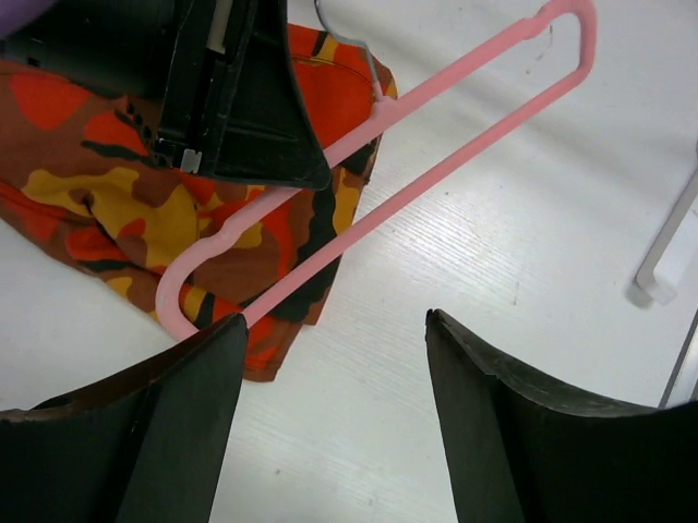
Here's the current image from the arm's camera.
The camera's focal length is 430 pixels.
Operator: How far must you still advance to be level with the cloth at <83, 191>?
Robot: The cloth at <83, 191>: 6.9 in.
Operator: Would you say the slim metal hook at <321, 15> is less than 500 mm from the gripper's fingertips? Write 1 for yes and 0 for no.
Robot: 1
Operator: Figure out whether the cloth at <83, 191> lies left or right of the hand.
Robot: Looks like left.
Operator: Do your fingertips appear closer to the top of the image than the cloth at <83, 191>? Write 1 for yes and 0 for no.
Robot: 0.
